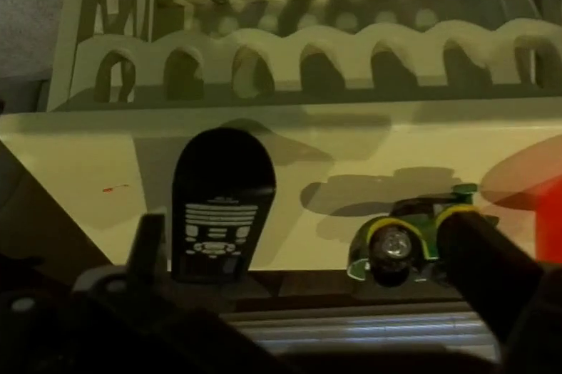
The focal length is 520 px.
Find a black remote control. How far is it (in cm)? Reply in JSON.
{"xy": [224, 184], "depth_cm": 24.8}
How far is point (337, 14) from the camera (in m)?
0.602
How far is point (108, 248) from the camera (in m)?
0.421
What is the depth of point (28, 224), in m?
2.022
